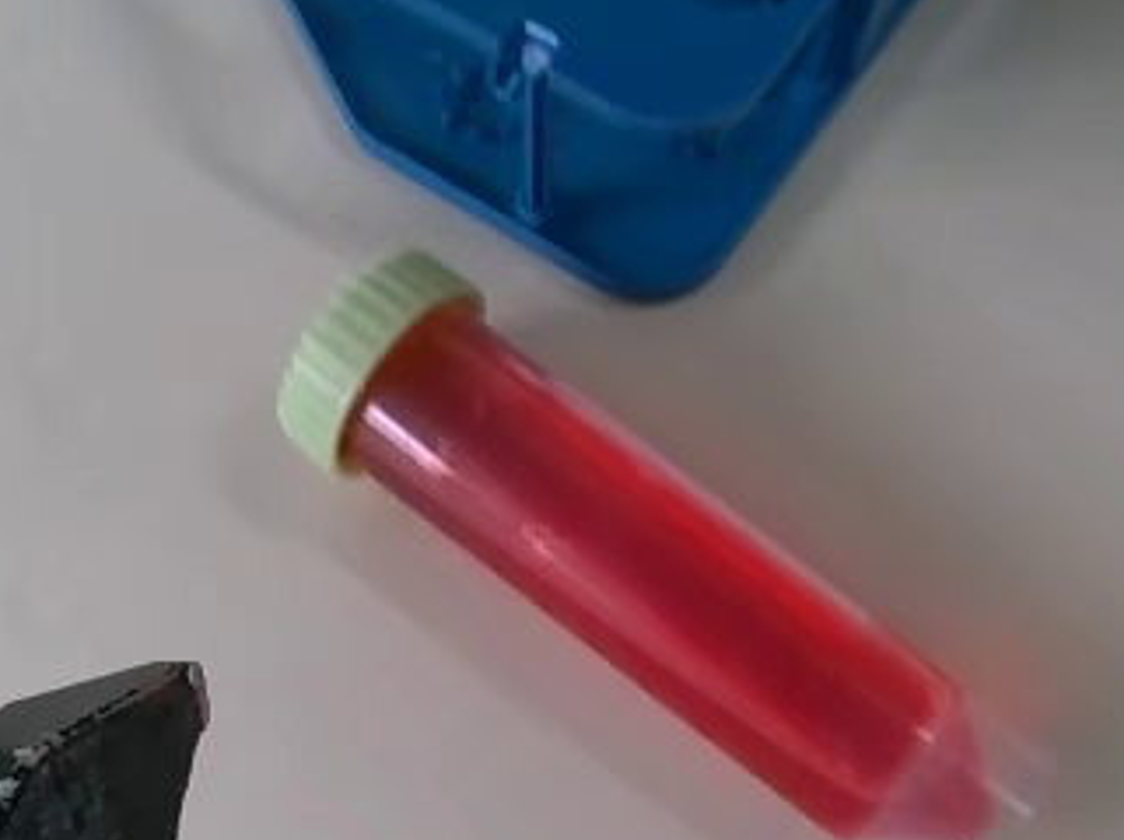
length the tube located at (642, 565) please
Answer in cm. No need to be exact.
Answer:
11 cm
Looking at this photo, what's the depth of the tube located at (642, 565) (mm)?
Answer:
186 mm
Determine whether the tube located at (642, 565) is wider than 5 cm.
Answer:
no
